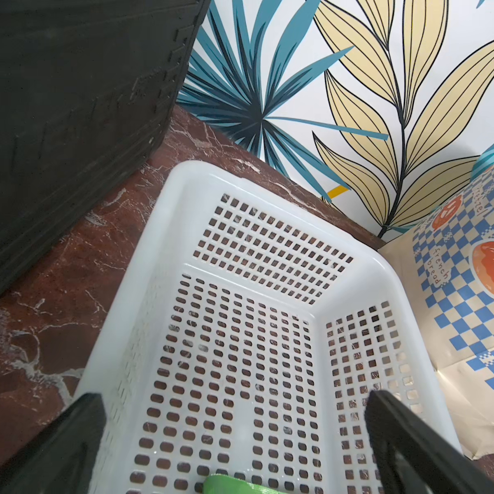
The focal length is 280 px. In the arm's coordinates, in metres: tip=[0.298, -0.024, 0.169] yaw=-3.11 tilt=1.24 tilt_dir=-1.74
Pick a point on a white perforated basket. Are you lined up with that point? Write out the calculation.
White perforated basket: pixel (261, 323)
Going straight down, the gripper lands at: (127, 453)
Gap right in the picture ~ 0.118 m
Gap up in the picture ~ 0.117 m
Picture right, in the arm's axes = (cos(yaw), sin(yaw)) = (cos(-3.11), sin(-3.11)) = (-1.000, -0.032)
Picture up, in the arm's axes = (-sin(yaw), cos(yaw)) = (0.032, -1.000)
Move = gap right * picture right + gap up * picture up = 0.118 * (-1.000, -0.032) + 0.117 * (0.032, -1.000) = (-0.114, -0.121) m
New position = tip + move = (0.298, -0.024) + (-0.114, -0.121) = (0.184, -0.145) m
Distance to move = sqrt((-0.114)**2 + (-0.121)**2) = 0.166 m
Lined up (within 0.02 m)? 0.166 >= 0.02, so no
